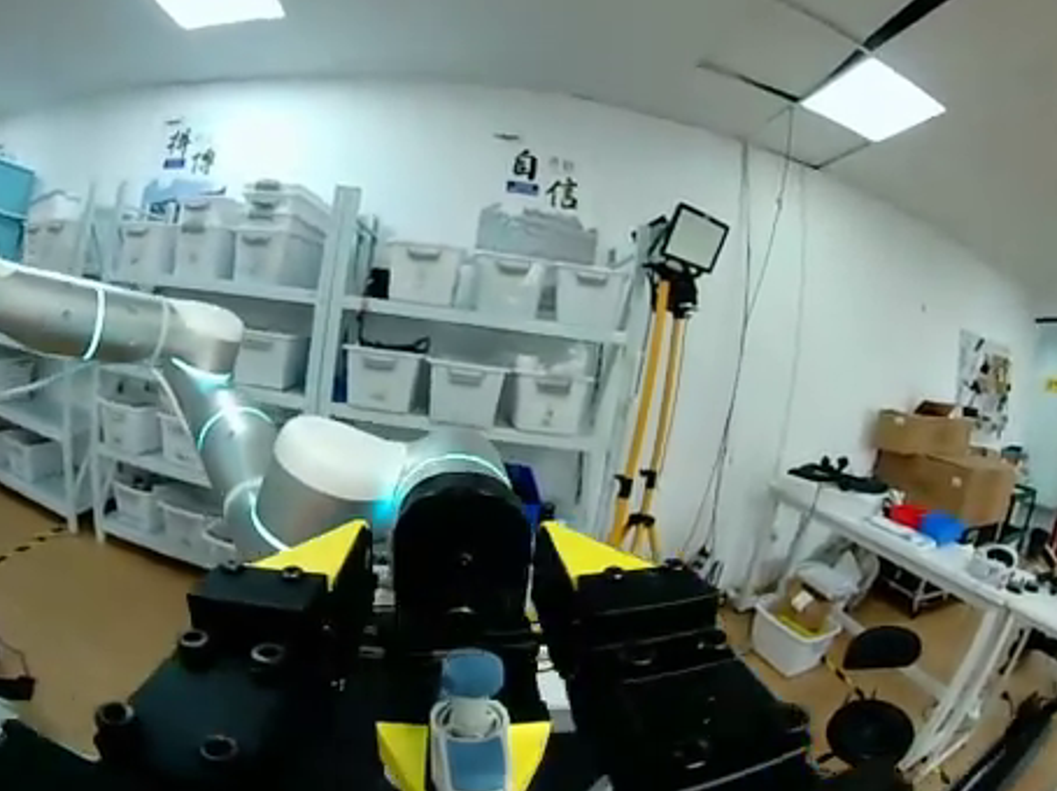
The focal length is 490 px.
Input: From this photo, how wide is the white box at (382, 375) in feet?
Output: Approximately 0.8 feet
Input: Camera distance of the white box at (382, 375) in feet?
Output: Approximately 5.9 feet
